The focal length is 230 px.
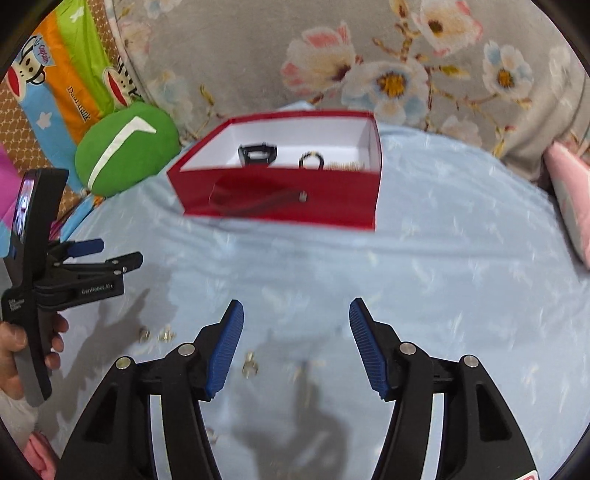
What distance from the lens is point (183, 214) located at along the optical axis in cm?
37.5

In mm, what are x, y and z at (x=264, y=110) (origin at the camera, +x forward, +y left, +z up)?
(526, 84, 364)

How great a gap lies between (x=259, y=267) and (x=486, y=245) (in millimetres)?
335

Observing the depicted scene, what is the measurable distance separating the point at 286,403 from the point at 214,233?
23.5 cm

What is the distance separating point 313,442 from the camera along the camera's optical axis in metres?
0.135

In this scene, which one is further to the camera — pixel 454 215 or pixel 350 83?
pixel 350 83

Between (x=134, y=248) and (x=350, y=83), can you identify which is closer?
(x=134, y=248)

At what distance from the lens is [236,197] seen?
1.040 feet

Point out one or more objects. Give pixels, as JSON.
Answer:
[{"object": "gold chain", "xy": [345, 165]}, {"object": "pink pillow", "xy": [570, 196]}, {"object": "grey flowered blanket", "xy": [387, 55]}]

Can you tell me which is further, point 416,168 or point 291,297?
point 416,168

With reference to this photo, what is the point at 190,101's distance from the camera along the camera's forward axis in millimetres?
503

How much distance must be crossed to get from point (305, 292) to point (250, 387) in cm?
11.4

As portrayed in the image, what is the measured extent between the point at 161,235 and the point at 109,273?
21.7cm

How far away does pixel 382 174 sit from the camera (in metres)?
0.400

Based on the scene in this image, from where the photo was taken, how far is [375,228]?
12.02 inches

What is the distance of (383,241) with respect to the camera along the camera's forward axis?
28.4cm

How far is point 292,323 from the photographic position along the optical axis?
0.219 metres

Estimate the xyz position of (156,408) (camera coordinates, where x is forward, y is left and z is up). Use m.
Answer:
(0.152, 0.138, -0.159)
